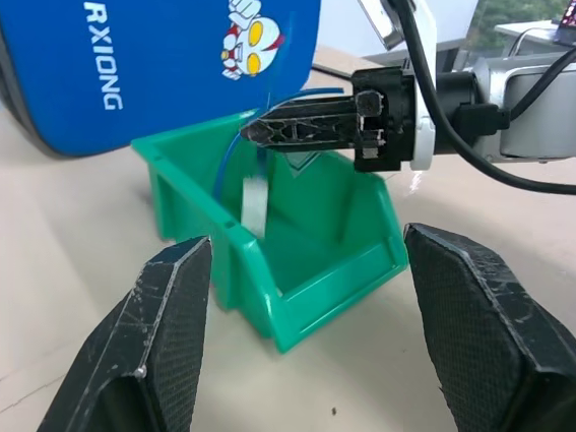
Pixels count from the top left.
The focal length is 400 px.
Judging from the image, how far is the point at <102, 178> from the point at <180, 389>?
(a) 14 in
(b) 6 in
(a) 14 in
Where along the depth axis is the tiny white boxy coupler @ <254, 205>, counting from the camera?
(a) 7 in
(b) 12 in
(b) 12 in
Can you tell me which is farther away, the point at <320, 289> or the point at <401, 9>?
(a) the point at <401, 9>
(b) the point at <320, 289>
(b) the point at <320, 289>
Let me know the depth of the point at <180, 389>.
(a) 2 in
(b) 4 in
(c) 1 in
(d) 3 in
(d) 3 in
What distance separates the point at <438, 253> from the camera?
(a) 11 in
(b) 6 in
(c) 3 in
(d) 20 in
(c) 3 in
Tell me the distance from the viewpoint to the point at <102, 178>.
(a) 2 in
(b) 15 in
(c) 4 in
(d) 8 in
(b) 15 in
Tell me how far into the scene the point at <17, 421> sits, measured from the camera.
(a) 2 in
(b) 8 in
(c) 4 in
(b) 8 in
